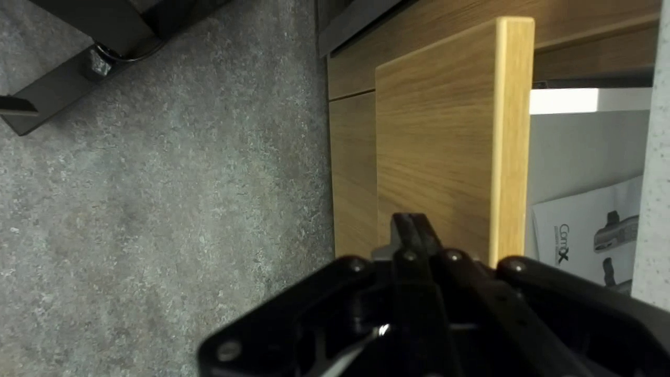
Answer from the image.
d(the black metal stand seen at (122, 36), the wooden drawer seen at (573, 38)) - 72.4 centimeters
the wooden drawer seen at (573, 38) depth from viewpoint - 24.9 centimeters
